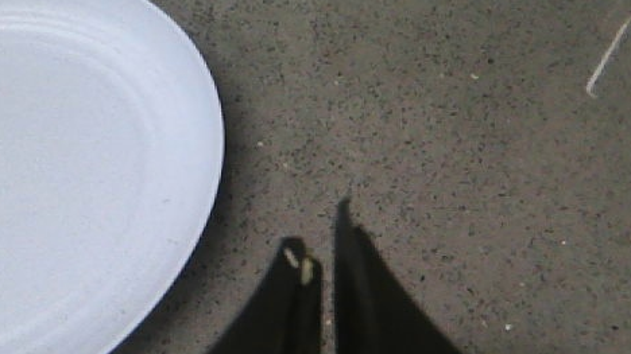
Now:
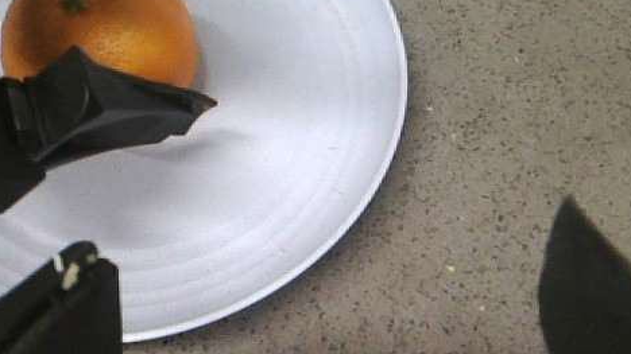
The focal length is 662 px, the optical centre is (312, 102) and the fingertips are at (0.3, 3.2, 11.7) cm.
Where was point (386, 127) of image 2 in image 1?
[211, 170]
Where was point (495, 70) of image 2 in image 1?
[318, 96]
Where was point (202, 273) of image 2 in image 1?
[45, 353]
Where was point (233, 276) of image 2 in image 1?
[74, 350]
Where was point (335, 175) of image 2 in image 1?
[169, 227]
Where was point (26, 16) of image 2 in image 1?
out of view
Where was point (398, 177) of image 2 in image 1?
[237, 214]
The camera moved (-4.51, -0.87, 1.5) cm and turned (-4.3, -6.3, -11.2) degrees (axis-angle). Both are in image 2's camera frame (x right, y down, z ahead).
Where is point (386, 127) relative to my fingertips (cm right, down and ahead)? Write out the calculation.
In image 1: (211, 170)
Lens distortion: small
Corrected for the turn = (211, 170) rotated by (4.3, 6.3, 11.2) degrees = (278, 106)
Shift in x = 278 - 386 = -108 px
Pixels from centre = 278 - 312 = -34 px
Depth = (focal length · move right - pixels from centre · move ahead) / shift = (662 · (-4.51) - (-34) · 1.5) / (-108) = (-2985.62 - (-51)) / (-108) = -2934.62 / (-108) = 27.2 cm
Right of the camera = (x - centre x) · depth / focal length = (386 - 312) · 27.2 / 662 = 3.0 cm
Down from the camera = (y - centre y) · depth / focal length = (127 - 102) · 27.2 / 662 = 1.0 cm
From the fingertips = (right, down, depth) - fingertips = (3.0, 1.0, 27.2) - (0.3, 3.2, 11.7) = (2.7, -2.2, 15.5) cm
Between the fingers? no
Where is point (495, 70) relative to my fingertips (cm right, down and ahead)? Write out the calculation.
In image 1: (318, 96)
Lens distortion: small
Corrected for the turn = (318, 96) rotated by (4.3, 6.3, 11.2) degrees = (397, 55)
Shift in x = 397 - 495 = -98 px
Pixels from centre = 397 - 312 = 85 px
Depth = (focal length · move right - pixels from centre · move ahead) / shift = (662 · (-4.51) - 85 · 1.5) / (-98) = (-2985.62 - 127.5) / (-98) = -3113.12 / (-98) = 31.8 cm
Right of the camera = (x - centre x) · depth / focal length = (495 - 312) · 31.8 / 662 = 8.8 cm
Down from the camera = (y - centre y) · depth / focal length = (70 - 102) · 31.8 / 662 = -1.5 cm
From the fingertips = (right, down, depth) - fingertips = (8.8, -1.5, 31.8) - (0.3, 3.2, 11.7) = (8.5, -4.7, 20.1) cm
Between the fingers? no
